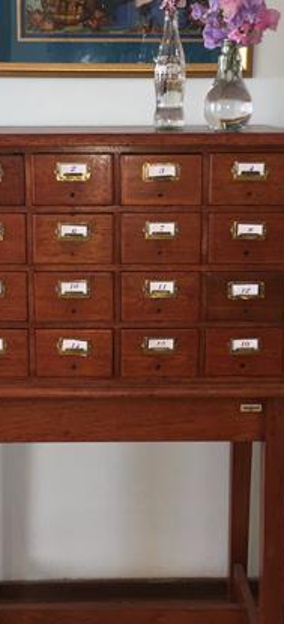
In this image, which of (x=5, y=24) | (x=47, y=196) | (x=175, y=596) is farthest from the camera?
(x=175, y=596)

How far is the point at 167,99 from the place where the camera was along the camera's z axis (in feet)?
5.98

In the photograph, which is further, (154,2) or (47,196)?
(154,2)

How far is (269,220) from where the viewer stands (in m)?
1.65

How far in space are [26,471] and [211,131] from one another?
1.05 metres

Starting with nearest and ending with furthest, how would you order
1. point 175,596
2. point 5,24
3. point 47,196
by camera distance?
point 47,196, point 5,24, point 175,596

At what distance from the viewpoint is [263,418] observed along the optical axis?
177cm

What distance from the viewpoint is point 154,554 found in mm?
2359

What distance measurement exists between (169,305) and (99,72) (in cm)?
67

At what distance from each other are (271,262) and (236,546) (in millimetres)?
909

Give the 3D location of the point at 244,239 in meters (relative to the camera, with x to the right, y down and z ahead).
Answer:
(0.19, -0.14, 1.66)

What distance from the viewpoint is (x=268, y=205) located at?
1.65 m

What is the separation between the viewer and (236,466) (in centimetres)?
219

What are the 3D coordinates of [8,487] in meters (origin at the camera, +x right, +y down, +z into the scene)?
(-0.34, 0.45, 2.29)

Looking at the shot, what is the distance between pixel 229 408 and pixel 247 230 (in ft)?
1.17

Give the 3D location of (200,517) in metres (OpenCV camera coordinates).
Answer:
(0.15, 0.54, 2.34)

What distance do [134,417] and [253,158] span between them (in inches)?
21.8

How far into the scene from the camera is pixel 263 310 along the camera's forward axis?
1.70 m

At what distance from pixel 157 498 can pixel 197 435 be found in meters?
0.60

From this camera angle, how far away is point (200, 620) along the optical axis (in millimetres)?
2027

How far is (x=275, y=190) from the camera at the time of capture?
1.64 meters

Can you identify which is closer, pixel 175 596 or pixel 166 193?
pixel 166 193

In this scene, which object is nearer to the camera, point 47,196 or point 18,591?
point 47,196
